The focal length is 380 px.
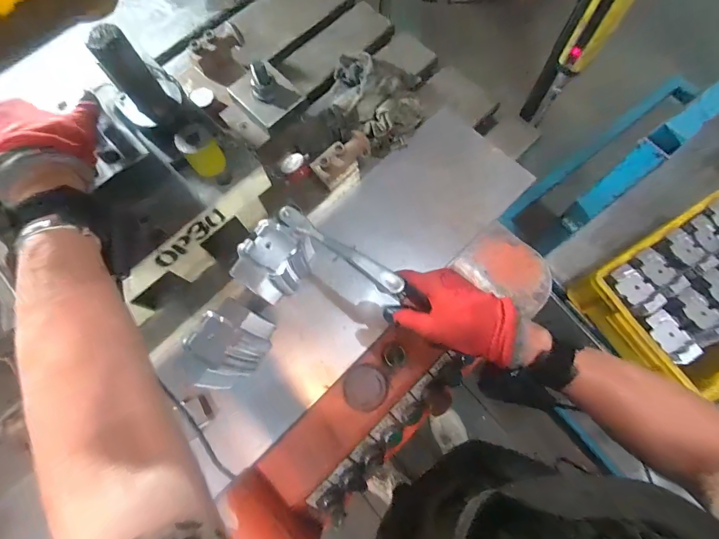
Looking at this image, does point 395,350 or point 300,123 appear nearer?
point 395,350

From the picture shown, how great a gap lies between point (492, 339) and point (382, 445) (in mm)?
275

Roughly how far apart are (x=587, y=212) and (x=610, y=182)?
0.232ft

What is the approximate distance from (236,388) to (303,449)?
12.2 centimetres

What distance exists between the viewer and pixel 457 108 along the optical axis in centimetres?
66.4

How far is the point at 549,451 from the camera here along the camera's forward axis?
1.145m

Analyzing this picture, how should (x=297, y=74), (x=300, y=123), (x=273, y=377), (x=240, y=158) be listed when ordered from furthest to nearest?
(x=297, y=74) > (x=300, y=123) > (x=273, y=377) > (x=240, y=158)

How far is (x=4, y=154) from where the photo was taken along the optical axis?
11.66 inches

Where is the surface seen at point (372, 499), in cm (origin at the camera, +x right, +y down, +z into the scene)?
(4.0, 68.9, 113.1)

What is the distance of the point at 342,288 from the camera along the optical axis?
1.810 feet

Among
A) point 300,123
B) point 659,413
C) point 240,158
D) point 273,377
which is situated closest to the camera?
point 659,413

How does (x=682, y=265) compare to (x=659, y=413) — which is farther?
(x=682, y=265)

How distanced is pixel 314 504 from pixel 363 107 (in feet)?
1.917

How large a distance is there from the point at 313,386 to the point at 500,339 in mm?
288

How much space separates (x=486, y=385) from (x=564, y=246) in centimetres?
60.1

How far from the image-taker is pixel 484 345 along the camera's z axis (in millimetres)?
340

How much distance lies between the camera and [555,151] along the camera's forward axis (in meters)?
0.863

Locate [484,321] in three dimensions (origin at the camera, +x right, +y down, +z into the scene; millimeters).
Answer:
(113, 47, 340)

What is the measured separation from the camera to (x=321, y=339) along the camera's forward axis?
0.543 meters

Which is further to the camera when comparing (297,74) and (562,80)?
(297,74)

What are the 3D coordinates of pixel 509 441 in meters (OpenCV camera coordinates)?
(0.478, 0.548, 1.204)

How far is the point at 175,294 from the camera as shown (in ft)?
1.809

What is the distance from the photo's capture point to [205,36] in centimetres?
61.5
